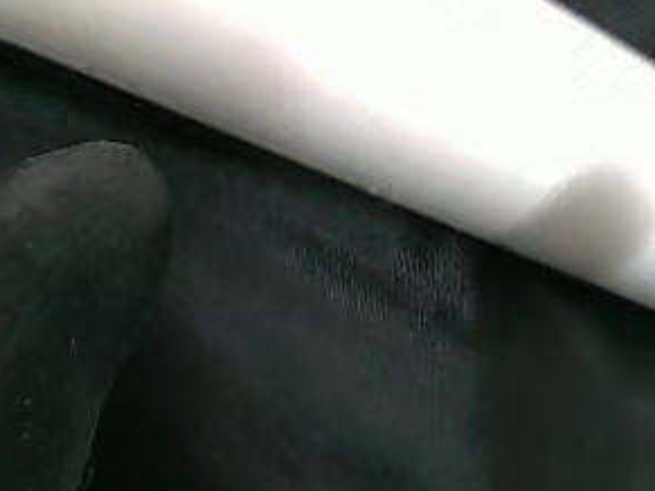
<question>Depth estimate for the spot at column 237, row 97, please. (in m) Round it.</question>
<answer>0.11 meters</answer>
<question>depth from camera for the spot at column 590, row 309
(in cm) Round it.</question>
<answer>15 centimeters</answer>
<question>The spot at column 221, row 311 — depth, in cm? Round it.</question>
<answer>12 centimeters</answer>
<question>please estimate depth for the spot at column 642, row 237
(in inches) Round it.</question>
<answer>5 inches</answer>
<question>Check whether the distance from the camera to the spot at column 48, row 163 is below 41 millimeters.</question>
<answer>no</answer>
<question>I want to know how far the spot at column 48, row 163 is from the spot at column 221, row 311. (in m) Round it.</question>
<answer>0.04 meters</answer>
